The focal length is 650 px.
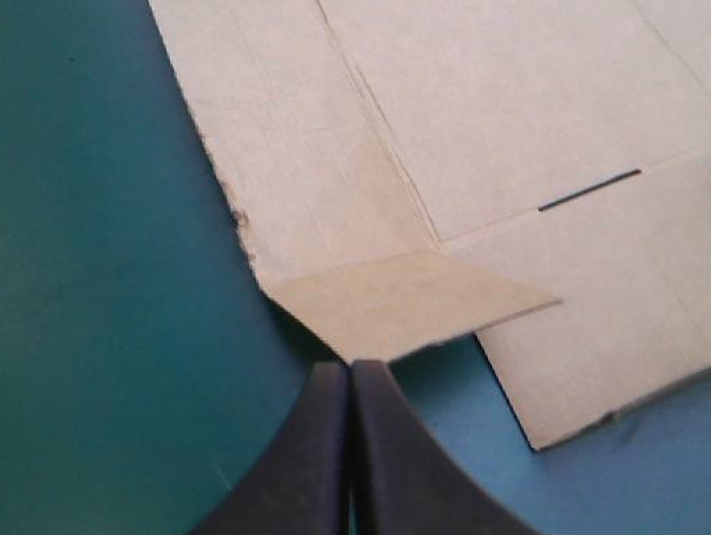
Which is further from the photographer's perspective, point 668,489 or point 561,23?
point 561,23

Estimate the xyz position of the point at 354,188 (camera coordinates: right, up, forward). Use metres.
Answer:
(-0.001, 0.044, 0.356)

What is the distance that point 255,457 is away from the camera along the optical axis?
309 mm

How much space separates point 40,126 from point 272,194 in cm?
14.8

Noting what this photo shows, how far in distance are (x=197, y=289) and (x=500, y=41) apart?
0.750 ft

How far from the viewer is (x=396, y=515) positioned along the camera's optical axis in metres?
0.072

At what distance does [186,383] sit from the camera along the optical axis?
12.69 inches

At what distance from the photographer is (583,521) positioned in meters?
0.294

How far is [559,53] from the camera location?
0.382 metres

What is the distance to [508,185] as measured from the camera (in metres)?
0.352

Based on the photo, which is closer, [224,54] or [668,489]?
[668,489]

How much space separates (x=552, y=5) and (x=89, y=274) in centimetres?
31.1

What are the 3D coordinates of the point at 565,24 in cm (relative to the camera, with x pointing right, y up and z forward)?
(12.5, 14.6, 39.0)

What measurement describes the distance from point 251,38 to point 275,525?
0.370m

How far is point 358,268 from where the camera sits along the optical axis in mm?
334

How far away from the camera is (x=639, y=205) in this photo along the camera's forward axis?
0.345 m

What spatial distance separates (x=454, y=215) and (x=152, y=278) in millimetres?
163

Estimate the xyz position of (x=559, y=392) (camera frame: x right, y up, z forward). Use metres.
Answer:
(0.096, -0.059, 0.313)

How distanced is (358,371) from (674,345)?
0.840ft

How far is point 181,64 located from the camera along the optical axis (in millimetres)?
391

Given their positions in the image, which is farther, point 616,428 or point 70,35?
point 70,35
